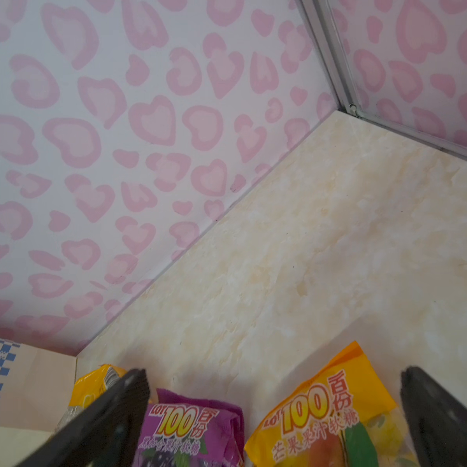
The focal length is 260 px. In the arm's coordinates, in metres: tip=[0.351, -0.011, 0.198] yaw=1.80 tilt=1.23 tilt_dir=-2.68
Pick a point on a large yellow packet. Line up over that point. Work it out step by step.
Large yellow packet: pixel (338, 423)
Spot straight below the gripper: (379, 424)
Error right in the image ≈ -0.028 m
Error up in the image ≈ 0.001 m
Image right, in the arm's axes = (cos(yaw), sin(yaw)) = (cos(1.80), sin(1.80)) = (-0.227, 0.974)
Image up, in the arm's axes = (-sin(yaw), cos(yaw)) = (-0.974, -0.227)
Move = error right × image right + error up × image up = -0.028 × (-0.227, 0.974) + 0.001 × (-0.974, -0.227) = (0.005, -0.027) m
Target = tip + move = (0.351, -0.011) + (0.005, -0.027) = (0.356, -0.038) m
Length of the move = √(0.005² + (-0.027)²) = 0.027 m
Lined up to begin with (within 0.02 m)? 0.027 ≥ 0.02, so no
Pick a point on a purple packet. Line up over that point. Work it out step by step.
Purple packet: pixel (193, 430)
Spot straight below the gripper: (379, 424)
Error right in the image ≈ -0.172 m
Error up in the image ≈ 0.004 m
Image right, in the arm's axes = (cos(yaw), sin(yaw)) = (cos(1.80), sin(1.80)) = (-0.227, 0.974)
Image up, in the arm's axes = (-sin(yaw), cos(yaw)) = (-0.974, -0.227)
Move = error right × image right + error up × image up = -0.172 × (-0.227, 0.974) + 0.004 × (-0.974, -0.227) = (0.035, -0.168) m
Target = tip + move = (0.351, -0.011) + (0.035, -0.168) = (0.386, -0.179) m
Length of the move = √(0.035² + (-0.168)²) = 0.172 m
Lined up to begin with (within 0.02 m)? 0.172 ≥ 0.02, so no
